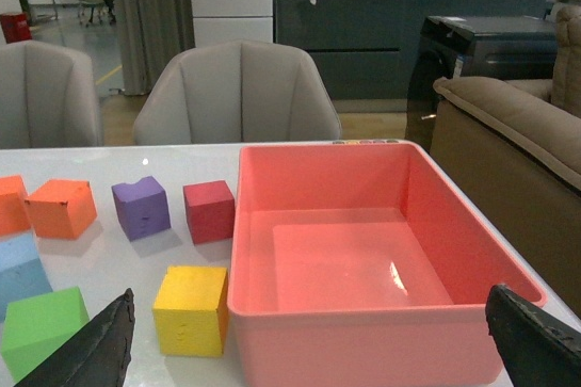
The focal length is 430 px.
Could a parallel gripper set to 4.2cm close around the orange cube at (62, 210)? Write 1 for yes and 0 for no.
0

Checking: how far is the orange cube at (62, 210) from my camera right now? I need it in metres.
About 0.559m.

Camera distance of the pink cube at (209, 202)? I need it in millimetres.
About 548mm.

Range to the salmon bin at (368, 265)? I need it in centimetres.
About 52.3cm.

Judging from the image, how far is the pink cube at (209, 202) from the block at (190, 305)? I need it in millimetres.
About 193mm.

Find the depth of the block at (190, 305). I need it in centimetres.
About 37.9cm.

